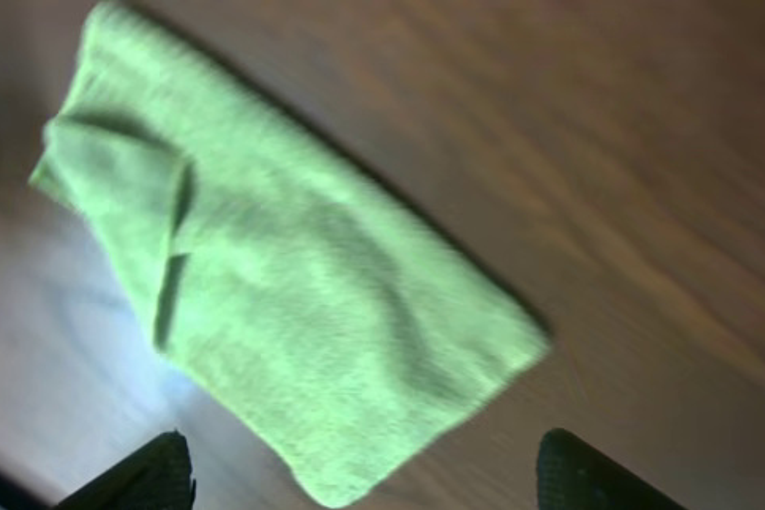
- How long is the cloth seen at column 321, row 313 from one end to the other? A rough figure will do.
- 309 mm
